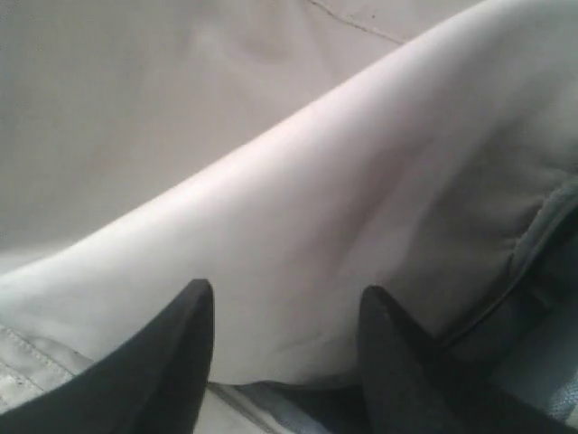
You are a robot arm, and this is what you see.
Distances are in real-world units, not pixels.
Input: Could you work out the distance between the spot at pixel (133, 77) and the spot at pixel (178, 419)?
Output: approx 7.8 inches
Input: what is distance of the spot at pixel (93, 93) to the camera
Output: Around 9.5 inches.
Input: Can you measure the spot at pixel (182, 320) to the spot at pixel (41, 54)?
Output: approx 8.0 inches
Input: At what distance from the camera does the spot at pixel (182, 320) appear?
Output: The depth is 3.6 inches.
